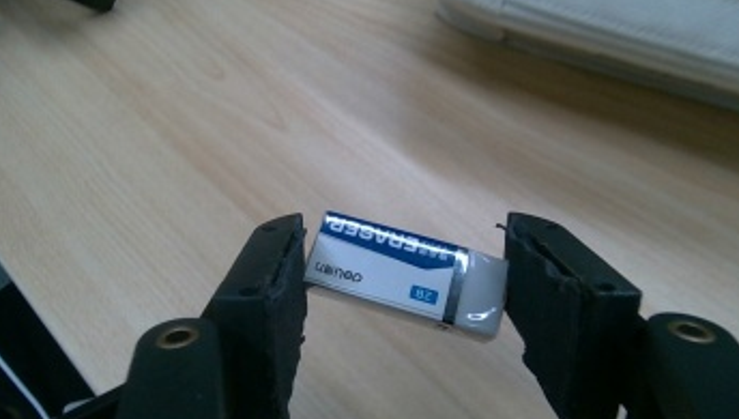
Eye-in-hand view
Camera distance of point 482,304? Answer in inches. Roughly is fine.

The camera is 4 inches from point 482,304.

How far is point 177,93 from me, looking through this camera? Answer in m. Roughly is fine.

That's 0.23 meters.

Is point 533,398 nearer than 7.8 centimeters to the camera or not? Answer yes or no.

No

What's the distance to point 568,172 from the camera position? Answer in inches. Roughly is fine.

8 inches or so.

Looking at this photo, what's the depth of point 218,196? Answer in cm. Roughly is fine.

That's 20 centimeters.

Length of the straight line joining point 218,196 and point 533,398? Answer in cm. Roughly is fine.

I'd say 15 centimeters.

